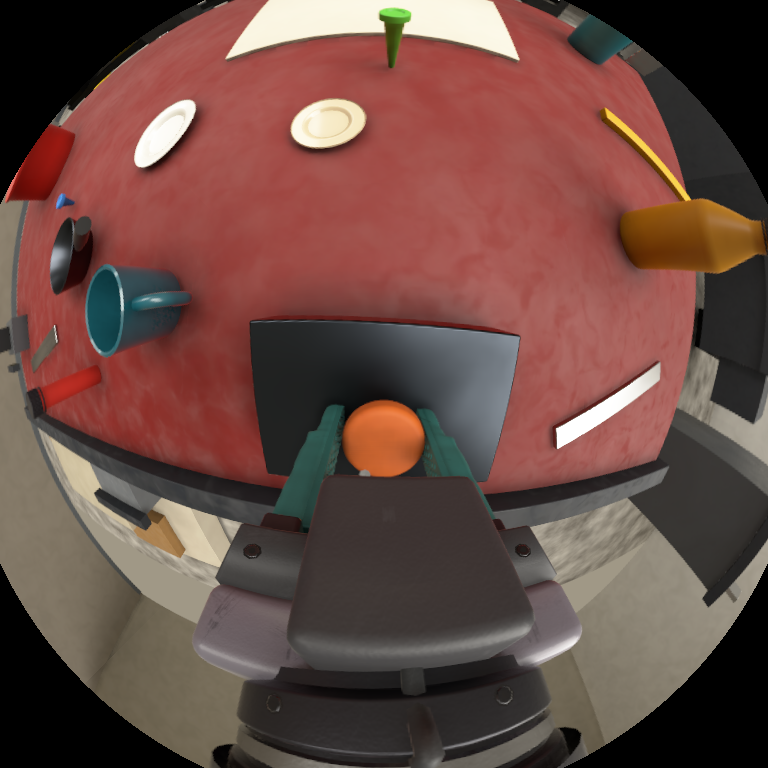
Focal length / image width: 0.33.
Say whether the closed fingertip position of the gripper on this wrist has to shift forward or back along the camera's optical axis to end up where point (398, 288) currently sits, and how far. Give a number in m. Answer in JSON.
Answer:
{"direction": "forward", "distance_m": 0.022}

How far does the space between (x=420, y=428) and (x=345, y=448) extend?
0.040m

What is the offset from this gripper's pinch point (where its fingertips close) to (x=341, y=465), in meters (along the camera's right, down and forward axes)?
(-0.028, 0.037, 0.012)

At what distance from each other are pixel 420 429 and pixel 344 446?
1.58 inches

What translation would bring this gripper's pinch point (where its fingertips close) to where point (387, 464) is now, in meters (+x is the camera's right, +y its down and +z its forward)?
(0.005, 0.020, -0.035)

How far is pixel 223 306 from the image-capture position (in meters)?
0.188

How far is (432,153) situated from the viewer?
151 millimetres

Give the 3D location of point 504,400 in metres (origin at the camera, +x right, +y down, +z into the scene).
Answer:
(0.085, 0.012, 0.166)

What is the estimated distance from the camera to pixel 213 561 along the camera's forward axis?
1279mm

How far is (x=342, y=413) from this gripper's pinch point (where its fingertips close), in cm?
2.6

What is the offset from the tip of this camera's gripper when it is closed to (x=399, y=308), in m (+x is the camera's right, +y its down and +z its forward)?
(0.015, -0.082, 0.027)

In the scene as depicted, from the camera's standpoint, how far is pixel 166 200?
0.146 meters

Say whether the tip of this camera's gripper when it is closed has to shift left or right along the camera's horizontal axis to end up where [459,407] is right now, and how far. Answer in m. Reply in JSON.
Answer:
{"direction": "right", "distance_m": 0.054}

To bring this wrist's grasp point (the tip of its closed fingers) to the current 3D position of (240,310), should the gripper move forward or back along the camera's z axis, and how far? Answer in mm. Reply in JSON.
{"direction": "forward", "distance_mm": 23}

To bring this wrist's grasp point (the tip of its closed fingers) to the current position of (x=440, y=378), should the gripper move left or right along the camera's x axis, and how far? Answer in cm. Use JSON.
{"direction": "right", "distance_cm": 3.9}

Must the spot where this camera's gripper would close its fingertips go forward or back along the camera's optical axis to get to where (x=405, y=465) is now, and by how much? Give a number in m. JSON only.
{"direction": "back", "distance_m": 0.034}

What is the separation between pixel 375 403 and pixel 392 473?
1.60 inches

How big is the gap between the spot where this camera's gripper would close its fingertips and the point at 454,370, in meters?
0.058

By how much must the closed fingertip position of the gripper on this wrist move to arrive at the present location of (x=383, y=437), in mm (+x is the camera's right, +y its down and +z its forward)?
(3, 4, -40)

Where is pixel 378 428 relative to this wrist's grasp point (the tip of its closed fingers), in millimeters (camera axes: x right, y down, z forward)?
(0, -1, -42)
